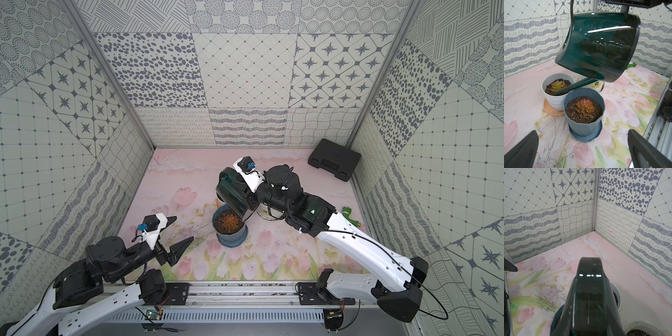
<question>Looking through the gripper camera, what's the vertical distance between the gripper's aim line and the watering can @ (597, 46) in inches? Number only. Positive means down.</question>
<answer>-2.4</answer>
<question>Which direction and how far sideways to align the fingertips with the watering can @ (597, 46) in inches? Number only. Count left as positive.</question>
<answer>-1.1</answer>
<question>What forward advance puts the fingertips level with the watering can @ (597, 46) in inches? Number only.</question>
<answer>5.5</answer>
